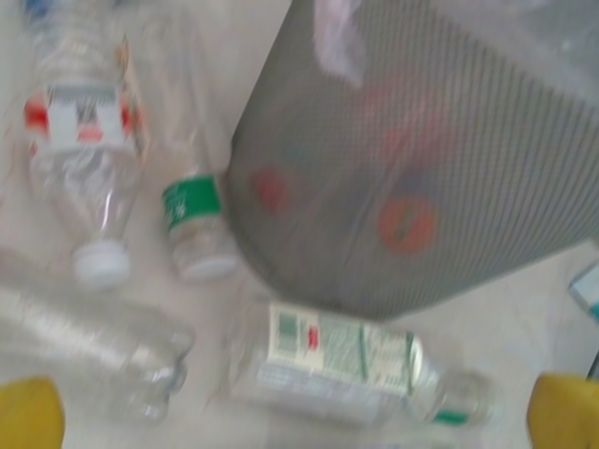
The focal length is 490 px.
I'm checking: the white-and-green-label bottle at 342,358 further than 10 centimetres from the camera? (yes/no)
yes
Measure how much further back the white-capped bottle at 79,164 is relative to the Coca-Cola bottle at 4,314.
~5 centimetres
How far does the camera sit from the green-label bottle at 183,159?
~32 centimetres
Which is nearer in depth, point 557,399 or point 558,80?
point 557,399
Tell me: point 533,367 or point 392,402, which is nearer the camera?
point 392,402
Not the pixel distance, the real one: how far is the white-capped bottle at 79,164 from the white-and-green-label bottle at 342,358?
~19 centimetres
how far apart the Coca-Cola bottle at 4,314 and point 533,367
~42 centimetres
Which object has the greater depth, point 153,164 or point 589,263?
point 589,263
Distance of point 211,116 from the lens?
~35 centimetres
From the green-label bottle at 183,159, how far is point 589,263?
~48 centimetres
